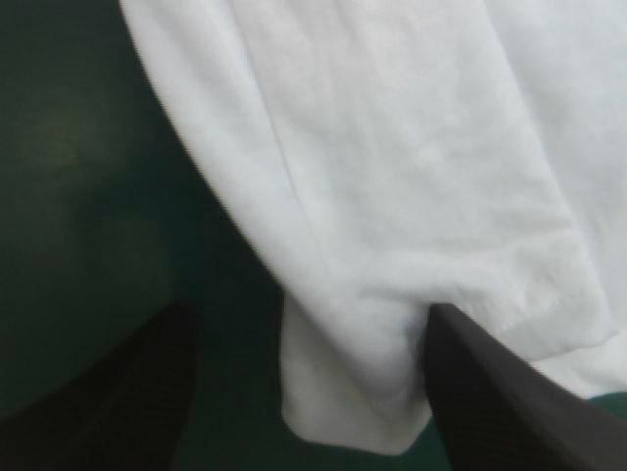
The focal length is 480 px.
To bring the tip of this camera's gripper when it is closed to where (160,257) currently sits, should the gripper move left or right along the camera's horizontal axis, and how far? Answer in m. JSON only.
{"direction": "left", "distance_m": 0.037}

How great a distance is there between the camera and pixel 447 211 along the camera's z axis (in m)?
0.114

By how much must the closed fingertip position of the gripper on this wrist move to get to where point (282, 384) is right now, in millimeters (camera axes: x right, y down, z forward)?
(-9, 14, 8)

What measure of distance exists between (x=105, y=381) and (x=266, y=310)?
0.048m

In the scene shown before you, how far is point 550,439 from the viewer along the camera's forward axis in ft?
0.215

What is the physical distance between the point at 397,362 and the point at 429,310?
1.5 cm

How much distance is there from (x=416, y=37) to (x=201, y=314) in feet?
0.270

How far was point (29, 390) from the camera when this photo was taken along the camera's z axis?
0.422 feet

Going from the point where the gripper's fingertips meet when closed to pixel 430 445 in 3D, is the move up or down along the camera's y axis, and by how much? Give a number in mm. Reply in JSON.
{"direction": "down", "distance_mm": 37}

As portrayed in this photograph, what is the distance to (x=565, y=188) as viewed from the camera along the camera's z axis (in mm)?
114

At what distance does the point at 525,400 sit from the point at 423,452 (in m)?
0.076

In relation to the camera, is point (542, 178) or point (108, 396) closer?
point (108, 396)

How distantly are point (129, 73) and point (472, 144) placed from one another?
75mm

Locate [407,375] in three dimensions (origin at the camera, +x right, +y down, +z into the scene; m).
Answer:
(0.024, 0.040, 0.120)

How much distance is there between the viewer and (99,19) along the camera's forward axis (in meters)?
0.095

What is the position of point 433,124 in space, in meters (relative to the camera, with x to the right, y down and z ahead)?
(0.027, -0.019, 0.107)

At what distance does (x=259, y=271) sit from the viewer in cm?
11.9

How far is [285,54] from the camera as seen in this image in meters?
0.100

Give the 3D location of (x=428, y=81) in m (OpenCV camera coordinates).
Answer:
(0.025, -0.028, 0.104)

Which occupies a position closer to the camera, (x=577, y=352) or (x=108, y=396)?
(x=108, y=396)

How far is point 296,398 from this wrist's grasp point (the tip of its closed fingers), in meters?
0.019

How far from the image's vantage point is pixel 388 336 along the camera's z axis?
116 millimetres

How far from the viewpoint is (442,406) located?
0.108 meters

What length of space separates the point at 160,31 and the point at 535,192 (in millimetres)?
88
